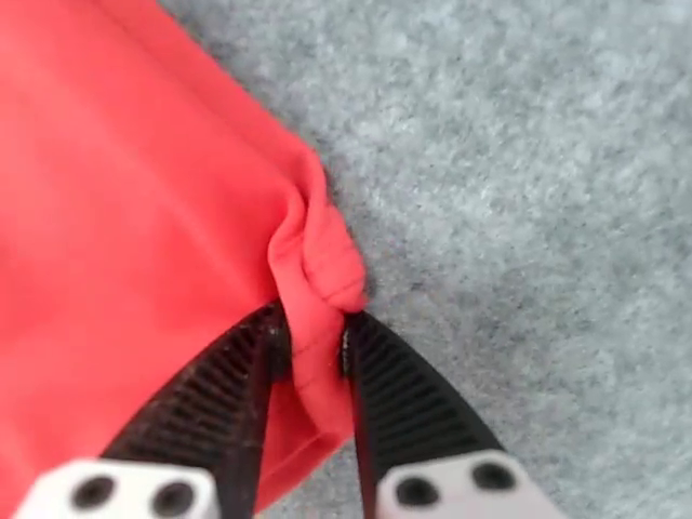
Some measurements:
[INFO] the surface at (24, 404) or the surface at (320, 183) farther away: the surface at (24, 404)
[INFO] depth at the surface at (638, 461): 14.3 centimetres
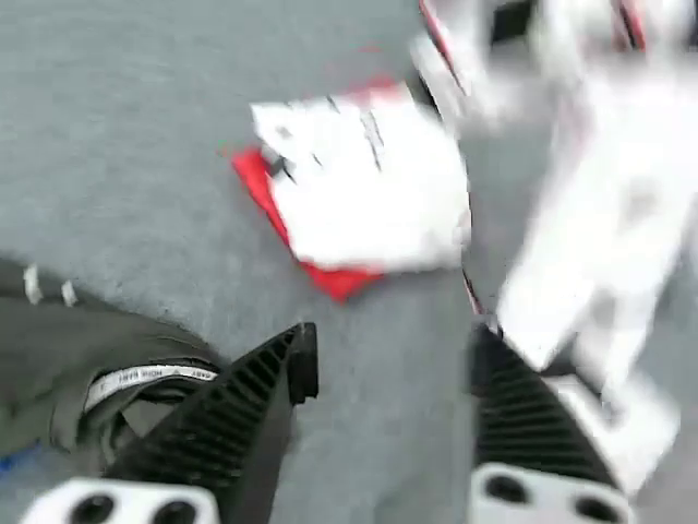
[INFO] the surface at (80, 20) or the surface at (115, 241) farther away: the surface at (80, 20)
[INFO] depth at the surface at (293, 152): 41.7 centimetres
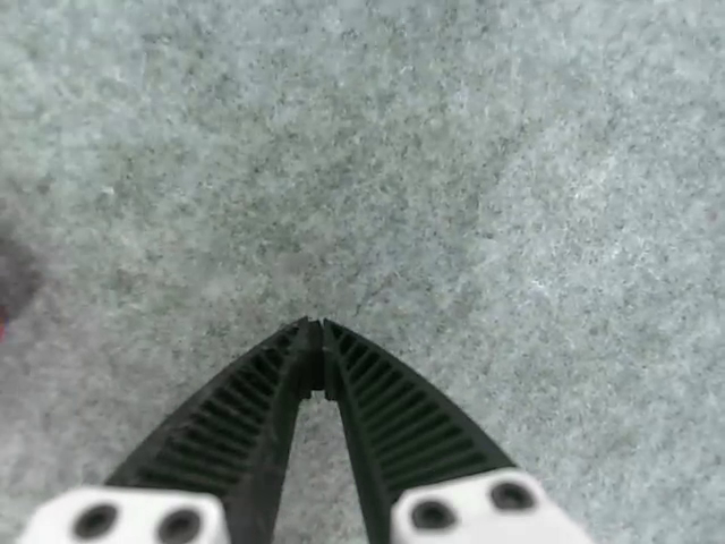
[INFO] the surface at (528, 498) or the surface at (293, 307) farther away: the surface at (293, 307)
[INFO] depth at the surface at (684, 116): 14.0 centimetres
